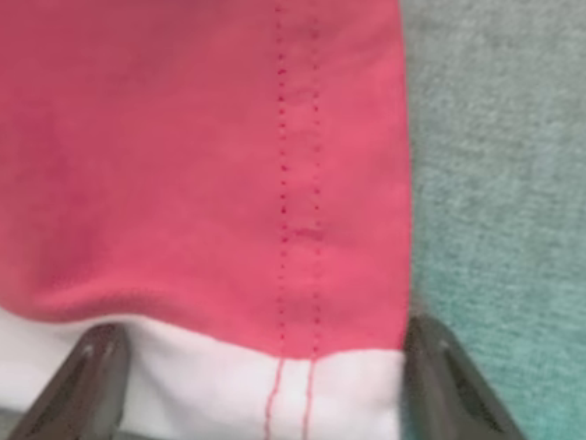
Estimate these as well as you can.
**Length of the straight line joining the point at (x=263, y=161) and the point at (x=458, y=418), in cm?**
My estimate is 4.6 cm.

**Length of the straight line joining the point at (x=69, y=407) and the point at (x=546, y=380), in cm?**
My estimate is 6.4 cm.

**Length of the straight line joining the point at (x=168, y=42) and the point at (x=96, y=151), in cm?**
My estimate is 2.0 cm.

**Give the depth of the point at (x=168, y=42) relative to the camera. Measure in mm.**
I'd estimate 105 mm.

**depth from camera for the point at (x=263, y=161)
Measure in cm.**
The depth is 10.3 cm.

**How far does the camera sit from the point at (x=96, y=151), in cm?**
The depth is 10.5 cm.

